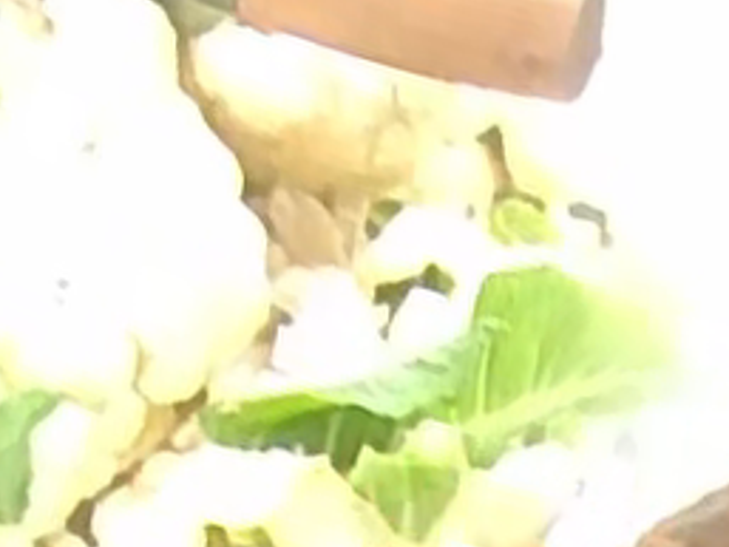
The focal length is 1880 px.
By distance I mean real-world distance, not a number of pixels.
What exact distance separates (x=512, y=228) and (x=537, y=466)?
0.374 feet

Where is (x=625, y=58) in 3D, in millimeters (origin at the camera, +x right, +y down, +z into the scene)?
(77, -64, 551)

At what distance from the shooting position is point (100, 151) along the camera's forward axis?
1.564 ft

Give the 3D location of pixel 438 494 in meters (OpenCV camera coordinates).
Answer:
(0.017, 0.051, 0.429)

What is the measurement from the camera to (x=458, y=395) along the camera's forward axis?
0.443 m

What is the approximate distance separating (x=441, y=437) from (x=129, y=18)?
0.138 m

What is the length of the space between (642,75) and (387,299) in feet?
0.393

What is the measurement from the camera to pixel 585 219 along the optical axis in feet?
1.760

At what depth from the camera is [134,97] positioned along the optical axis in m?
0.478

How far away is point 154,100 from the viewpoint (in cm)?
47.8

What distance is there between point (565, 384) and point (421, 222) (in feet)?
0.235

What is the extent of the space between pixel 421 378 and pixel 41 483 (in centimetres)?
9.2

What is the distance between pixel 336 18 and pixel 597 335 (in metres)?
0.098

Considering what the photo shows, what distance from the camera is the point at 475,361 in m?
0.443

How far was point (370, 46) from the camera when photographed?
445mm

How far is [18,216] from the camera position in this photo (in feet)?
1.522

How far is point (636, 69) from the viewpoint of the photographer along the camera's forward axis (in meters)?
0.555

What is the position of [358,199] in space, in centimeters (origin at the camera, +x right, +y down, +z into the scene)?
(-0.2, -2.0, 50.2)
